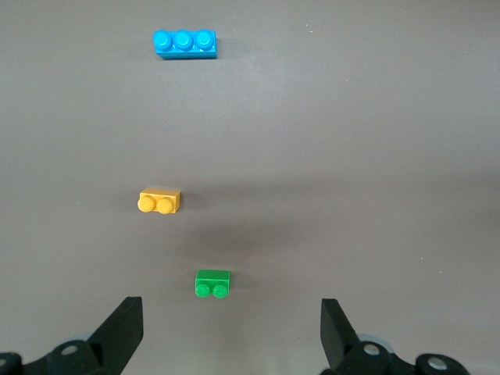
Operator: Alignment to the yellow block, two components please: lateral and vertical.
A. left 6.3 in and up 0.6 in
B. right 6.3 in and up 0.6 in
Robot: A
Operator: hmm, the blue brick @ (183, 43)... left of my hand or right?
A. left
B. right
Robot: A
Operator: Estimate how far the green brick @ (211, 281) sits to the left or right of the gripper tips.
A. left 2.6 in
B. right 2.6 in
Robot: A
Operator: After going 8 in forward, am I still short of the blue brick @ (183, 43)?
A. No
B. Yes
Robot: B
Operator: How far forward, along the gripper's axis, is the green brick @ (211, 281) from the tips of the jaws?
A. 22.2 in
B. 15.2 in
Robot: B
